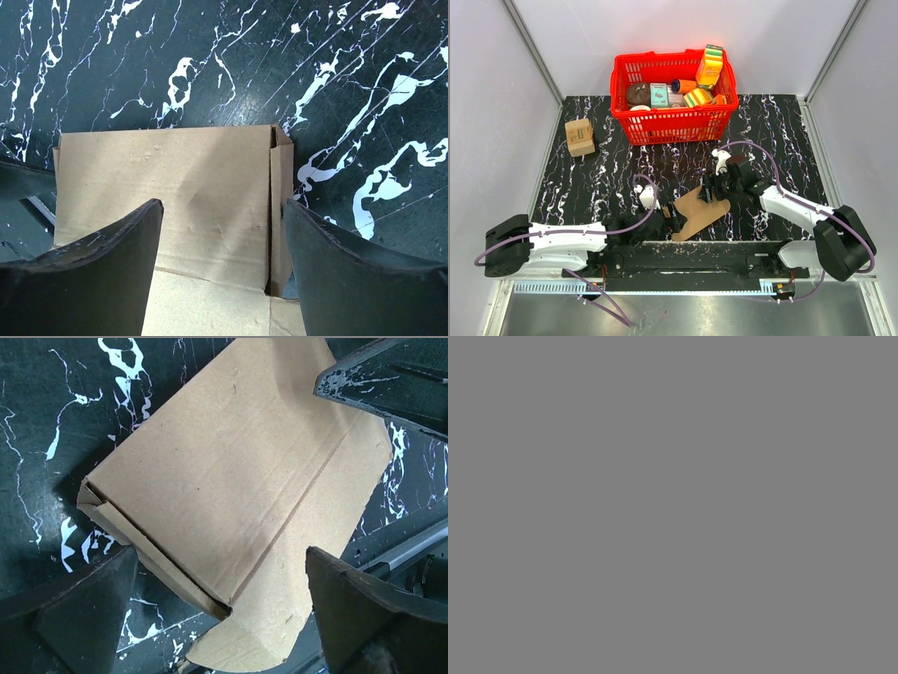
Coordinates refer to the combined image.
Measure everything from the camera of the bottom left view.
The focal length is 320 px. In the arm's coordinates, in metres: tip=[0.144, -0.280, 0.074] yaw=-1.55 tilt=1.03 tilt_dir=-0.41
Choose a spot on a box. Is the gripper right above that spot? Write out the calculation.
Box: pixel (238, 495)
Spot straight below the gripper: (213, 553)
Offset right in the picture ~ 0.016 m
Offset up in the picture ~ 0.029 m
Picture right, in the arm's axes = (cos(yaw), sin(yaw)) = (cos(-1.55), sin(-1.55)) = (0.021, -1.000)
Picture up, in the arm's axes = (-sin(yaw), cos(yaw)) = (1.000, 0.021)
Move = offset right * picture right + offset up * picture up = 0.016 * (0.021, -1.000) + 0.029 * (1.000, 0.021) = (0.029, -0.015) m
New position = tip + move = (0.144, -0.280) + (0.029, -0.015) = (0.173, -0.295) m
Length of the move = sqrt(0.029**2 + (-0.015)**2) = 0.033 m
Lined up (within 0.02 m)? 0.033 >= 0.02, so no
